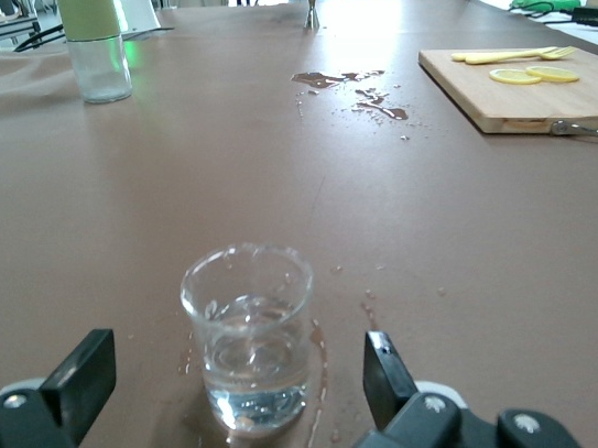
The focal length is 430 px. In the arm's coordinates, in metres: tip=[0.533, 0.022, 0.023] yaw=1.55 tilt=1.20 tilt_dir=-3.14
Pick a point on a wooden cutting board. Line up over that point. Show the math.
Wooden cutting board: pixel (500, 107)
Where the gripper would land: (251, 395)
Gap right in the picture ≈ 0.248 m
Gap up in the picture ≈ 0.297 m
Picture right, in the arm's axes = (cos(yaw), sin(yaw)) = (cos(1.55), sin(1.55)) = (0.021, 1.000)
Picture up, in the arm's axes = (-sin(yaw), cos(yaw)) = (-1.000, 0.021)
Move = gap right · picture right + gap up · picture up = 0.248 · (0.021, 1.000) + 0.297 · (-1.000, 0.021) = (-0.292, 0.254) m
Goal = tip + move = (0.533, 0.022) + (-0.292, 0.254) = (0.241, 0.276) m
Distance to move = √((-0.292)² + 0.254²) = 0.387 m
Lined up before moving (within 0.02 m)? 0.387 ≥ 0.02, so no
